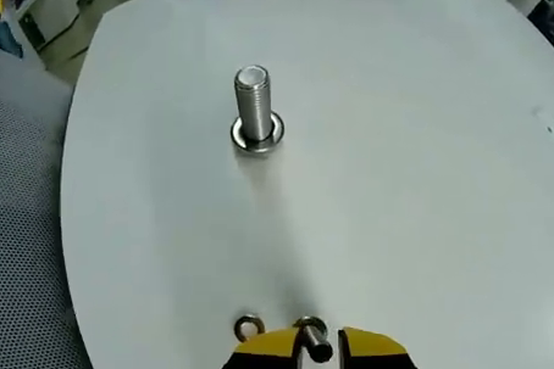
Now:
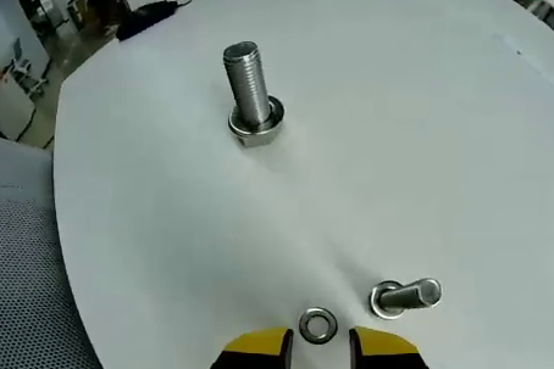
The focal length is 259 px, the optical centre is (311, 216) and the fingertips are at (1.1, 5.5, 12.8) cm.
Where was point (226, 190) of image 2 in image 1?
[214, 191]
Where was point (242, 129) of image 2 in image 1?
[242, 142]
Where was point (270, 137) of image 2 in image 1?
[266, 154]
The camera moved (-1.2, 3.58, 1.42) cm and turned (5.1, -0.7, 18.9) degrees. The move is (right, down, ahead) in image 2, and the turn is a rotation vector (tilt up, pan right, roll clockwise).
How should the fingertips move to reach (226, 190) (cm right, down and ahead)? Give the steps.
Match in image 1: (214, 191)
Lens distortion: small
Without the rotation = (214, 191) rotated by (-5.1, 0.7, -18.9) degrees = (218, 246)
Disparity in y = 246 - 190 = 56 px
Pixels from centre = 246 - 216 = 30 px
Depth = (focal length * move down - pixels from centre * move ahead) / disparity = (259 * 3.58 - 30 * 1.42) / 56 = (927.22 - 42.6) / 56 = 884.62 / 56 = 15.8 cm
Right of the camera: about -5.4 cm
Down from the camera: about -1.6 cm
Offset = (right, down, depth) - fingertips = (-5.4, -1.6, 15.8) - (1.1, 5.5, 12.8) = (-6.5, -7.1, 3.0) cm
If I closed now, would that point be between the fingertips? no
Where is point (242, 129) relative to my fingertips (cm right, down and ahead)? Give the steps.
Match in image 1: (242, 142)
Lens distortion: small
Without the rotation = (242, 142) rotated by (-5.1, 0.7, -18.9) degrees = (230, 191)
Disparity in y = 191 - 129 = 62 px
Pixels from centre = 191 - 216 = -25 px
Depth = (focal length * move down - pixels from centre * move ahead) / disparity = (259 * 3.58 - (-25) * 1.42) / 62 = (927.22 - (-35.5)) / 62 = 962.72 / 62 = 15.5 cm
Right of the camera: about -4.4 cm
Down from the camera: about -5.6 cm
Offset = (right, down, depth) - fingertips = (-4.4, -5.6, 15.5) - (1.1, 5.5, 12.8) = (-5.5, -11.1, 2.7) cm
If I closed now, would that point be between the fingertips? no
